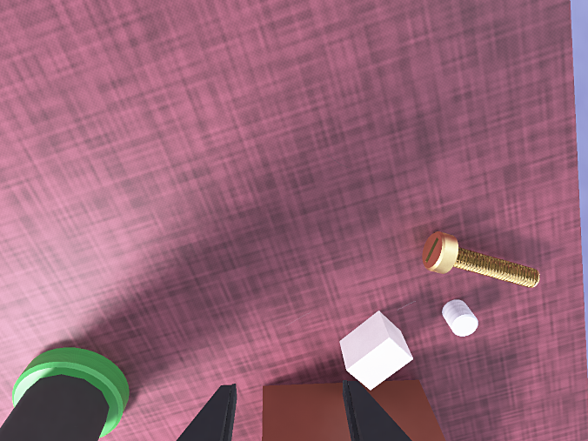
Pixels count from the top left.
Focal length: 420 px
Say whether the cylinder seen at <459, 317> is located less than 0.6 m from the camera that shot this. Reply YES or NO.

YES

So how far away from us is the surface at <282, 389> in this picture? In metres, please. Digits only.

0.378

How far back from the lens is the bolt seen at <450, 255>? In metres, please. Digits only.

0.306

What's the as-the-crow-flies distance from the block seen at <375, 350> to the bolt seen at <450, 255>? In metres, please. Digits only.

0.093

